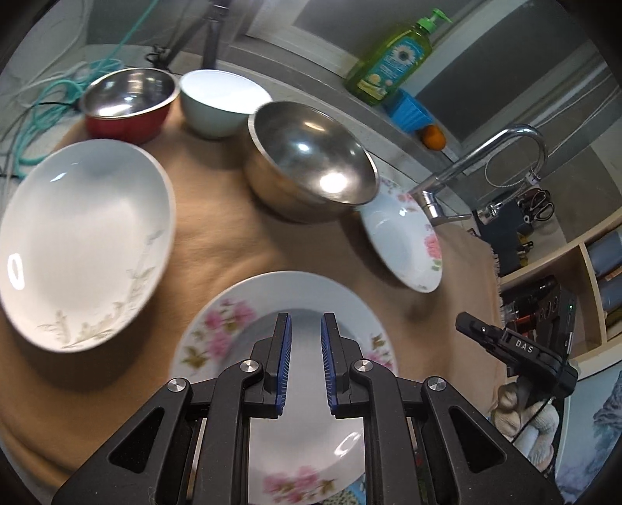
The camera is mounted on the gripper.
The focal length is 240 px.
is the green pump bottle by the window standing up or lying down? standing upright
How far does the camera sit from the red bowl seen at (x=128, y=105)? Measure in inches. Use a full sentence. The scene depth at the red bowl seen at (x=128, y=105) is 6.8 inches.
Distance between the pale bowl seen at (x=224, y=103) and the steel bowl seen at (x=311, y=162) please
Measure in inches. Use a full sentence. The pale bowl seen at (x=224, y=103) and the steel bowl seen at (x=311, y=162) are 4.8 inches apart.
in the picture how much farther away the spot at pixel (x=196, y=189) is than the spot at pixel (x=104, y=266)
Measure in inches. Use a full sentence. The range offset of the spot at pixel (x=196, y=189) beyond the spot at pixel (x=104, y=266) is 2.9 inches.
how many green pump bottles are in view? one
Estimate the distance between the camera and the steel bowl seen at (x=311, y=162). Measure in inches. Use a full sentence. Measured from the camera, the steel bowl seen at (x=311, y=162) is 10.3 inches away.
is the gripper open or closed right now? open, at least partly
